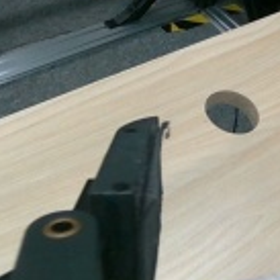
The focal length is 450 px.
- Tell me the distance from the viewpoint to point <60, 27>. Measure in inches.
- Approx. 53.2 inches.
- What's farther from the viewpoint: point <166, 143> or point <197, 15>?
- Point <197, 15>.
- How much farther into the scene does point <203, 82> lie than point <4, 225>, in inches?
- Approx. 4.0 inches.
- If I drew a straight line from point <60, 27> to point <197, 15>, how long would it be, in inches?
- Approx. 17.5 inches.
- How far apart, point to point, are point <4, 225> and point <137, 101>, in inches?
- Approx. 5.7 inches.
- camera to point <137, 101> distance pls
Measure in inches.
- Approx. 14.9 inches.
